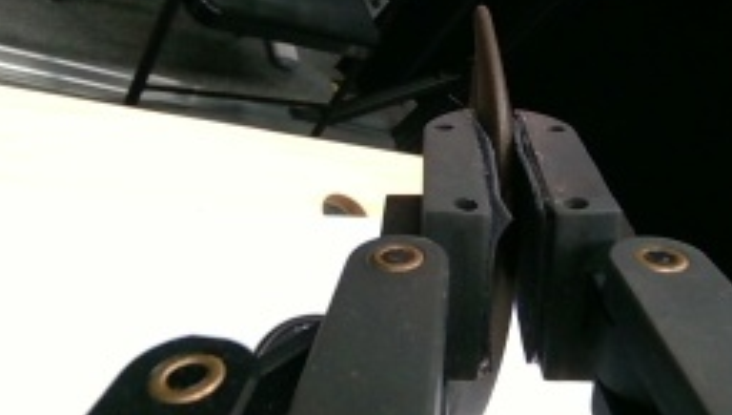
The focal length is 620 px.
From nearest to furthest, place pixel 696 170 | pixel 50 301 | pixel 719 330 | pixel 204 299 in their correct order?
pixel 719 330 < pixel 50 301 < pixel 204 299 < pixel 696 170

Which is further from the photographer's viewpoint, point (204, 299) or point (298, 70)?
point (298, 70)

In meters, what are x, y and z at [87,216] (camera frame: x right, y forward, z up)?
(-0.163, 0.395, -0.004)

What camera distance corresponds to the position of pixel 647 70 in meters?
1.27

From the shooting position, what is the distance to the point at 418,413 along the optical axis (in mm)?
54

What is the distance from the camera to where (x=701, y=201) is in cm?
117.4

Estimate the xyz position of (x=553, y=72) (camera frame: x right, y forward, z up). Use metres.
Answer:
(0.460, 1.460, 0.329)

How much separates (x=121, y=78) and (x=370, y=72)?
0.61 meters

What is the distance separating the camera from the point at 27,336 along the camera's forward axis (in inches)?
13.43

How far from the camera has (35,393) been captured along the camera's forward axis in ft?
1.08

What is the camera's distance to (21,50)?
124.8cm

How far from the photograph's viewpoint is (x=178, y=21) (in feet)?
4.96

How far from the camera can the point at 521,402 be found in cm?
52.2

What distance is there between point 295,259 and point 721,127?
1.03 metres

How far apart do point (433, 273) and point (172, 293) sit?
13.84 inches

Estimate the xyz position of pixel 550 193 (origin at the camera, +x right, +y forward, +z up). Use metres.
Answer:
(0.026, 0.086, 0.002)

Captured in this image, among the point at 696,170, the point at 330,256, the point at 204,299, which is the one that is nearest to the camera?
the point at 204,299

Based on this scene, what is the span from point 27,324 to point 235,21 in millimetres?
778

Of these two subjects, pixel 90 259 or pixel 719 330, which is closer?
pixel 719 330

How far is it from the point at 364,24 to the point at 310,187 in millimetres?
722

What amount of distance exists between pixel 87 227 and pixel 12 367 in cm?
9.0

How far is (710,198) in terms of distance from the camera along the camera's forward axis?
1.16 m

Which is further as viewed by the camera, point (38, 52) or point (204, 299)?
point (38, 52)
